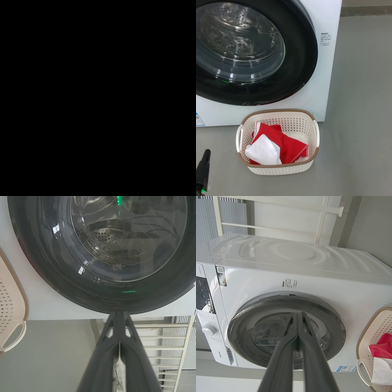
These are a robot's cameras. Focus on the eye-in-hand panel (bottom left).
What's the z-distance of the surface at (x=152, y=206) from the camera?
Approximately 39.2 cm.
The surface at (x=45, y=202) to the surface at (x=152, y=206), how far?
Approximately 25.5 cm.
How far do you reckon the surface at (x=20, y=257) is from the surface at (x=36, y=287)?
Approximately 10.1 cm.
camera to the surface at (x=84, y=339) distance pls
Approximately 158.1 cm.
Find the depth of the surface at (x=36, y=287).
Approximately 54.8 cm.
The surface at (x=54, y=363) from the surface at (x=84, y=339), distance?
Approximately 59.7 cm.
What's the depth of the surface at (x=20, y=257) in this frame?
Approximately 49.6 cm.
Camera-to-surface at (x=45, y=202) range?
Approximately 38.4 cm.
